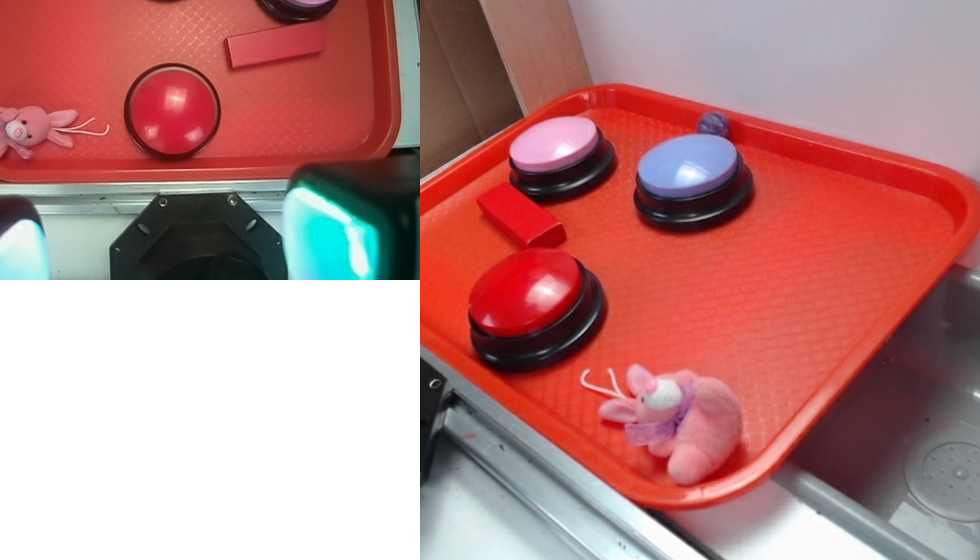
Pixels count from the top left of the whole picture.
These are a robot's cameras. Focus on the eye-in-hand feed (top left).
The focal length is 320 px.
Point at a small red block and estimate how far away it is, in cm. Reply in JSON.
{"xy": [276, 45], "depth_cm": 29.1}
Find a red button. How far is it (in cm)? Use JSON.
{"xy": [171, 106], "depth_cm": 26.3}
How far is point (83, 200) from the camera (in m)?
0.290
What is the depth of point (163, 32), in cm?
30.6
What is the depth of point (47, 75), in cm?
30.3
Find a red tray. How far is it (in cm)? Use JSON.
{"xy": [48, 10], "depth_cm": 30.7}
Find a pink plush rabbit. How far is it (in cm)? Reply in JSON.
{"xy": [20, 129], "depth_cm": 26.8}
